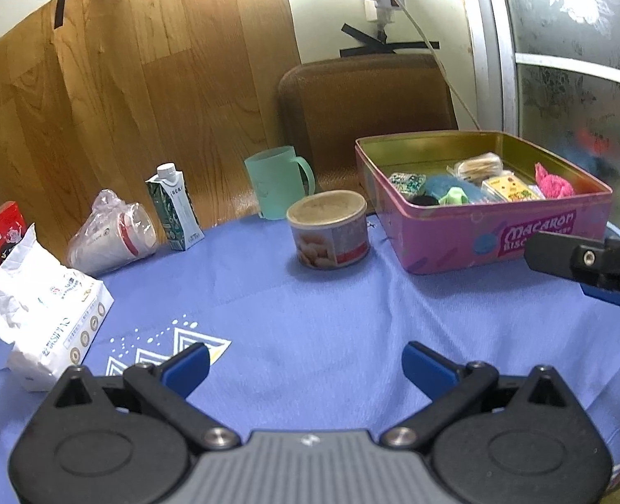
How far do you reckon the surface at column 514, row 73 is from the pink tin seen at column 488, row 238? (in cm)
about 51.2 cm
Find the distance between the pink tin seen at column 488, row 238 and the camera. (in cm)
about 24.8 cm
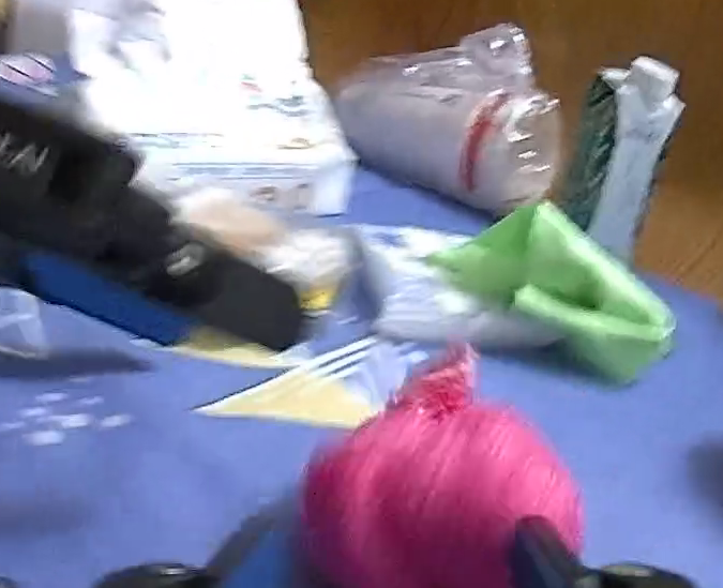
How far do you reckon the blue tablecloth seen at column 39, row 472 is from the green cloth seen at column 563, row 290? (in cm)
about 21.2 cm
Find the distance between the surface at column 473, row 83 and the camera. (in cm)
about 52.6 cm
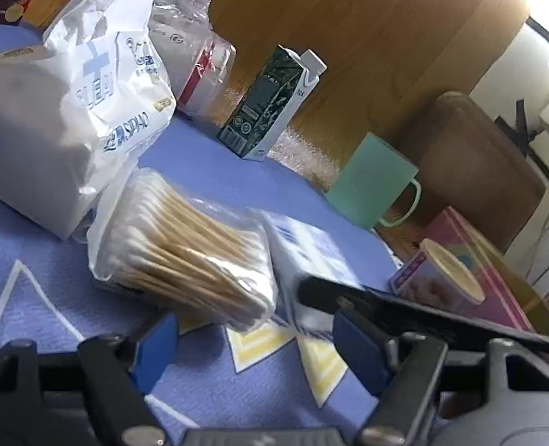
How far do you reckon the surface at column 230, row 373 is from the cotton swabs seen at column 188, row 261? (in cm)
about 5.3 cm
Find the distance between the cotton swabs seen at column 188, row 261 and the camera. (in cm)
about 15.4 cm
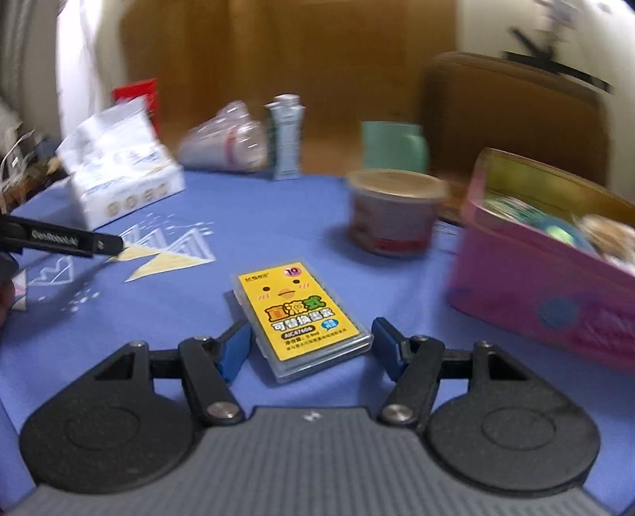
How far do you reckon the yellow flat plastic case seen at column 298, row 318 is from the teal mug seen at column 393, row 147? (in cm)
about 29.2 cm
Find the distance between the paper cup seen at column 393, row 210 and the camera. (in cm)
about 21.6 cm
